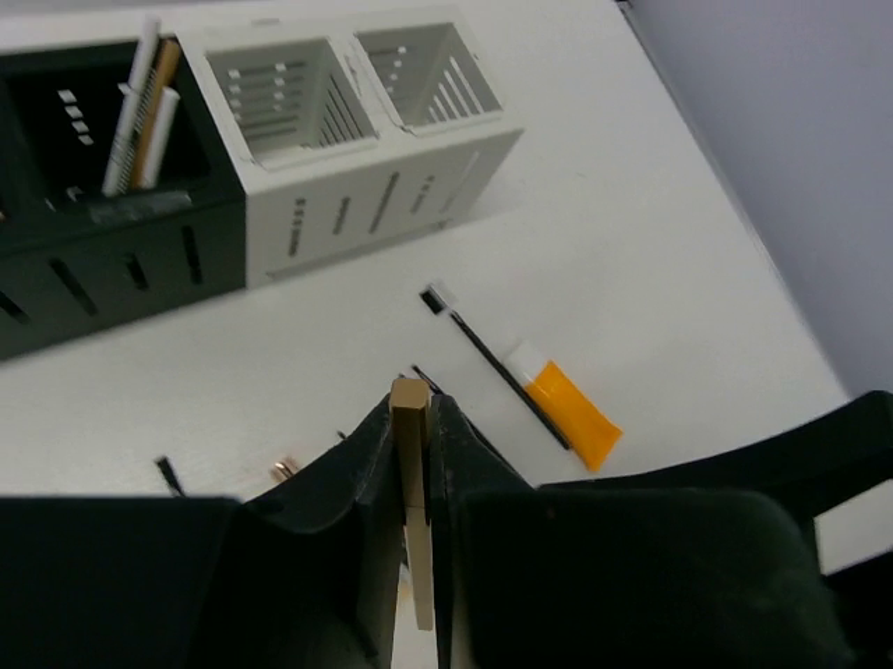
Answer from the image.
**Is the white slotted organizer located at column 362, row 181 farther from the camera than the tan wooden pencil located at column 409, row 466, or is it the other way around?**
The white slotted organizer sits farther back.

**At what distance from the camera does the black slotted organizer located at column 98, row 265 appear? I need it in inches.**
The black slotted organizer located at column 98, row 265 sits about 11.0 in away.

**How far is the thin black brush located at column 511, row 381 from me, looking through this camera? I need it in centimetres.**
Roughly 43.9 cm from the viewpoint.

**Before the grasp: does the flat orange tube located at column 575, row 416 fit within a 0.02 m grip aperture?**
no

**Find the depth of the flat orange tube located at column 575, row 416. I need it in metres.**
The depth is 0.437 m.

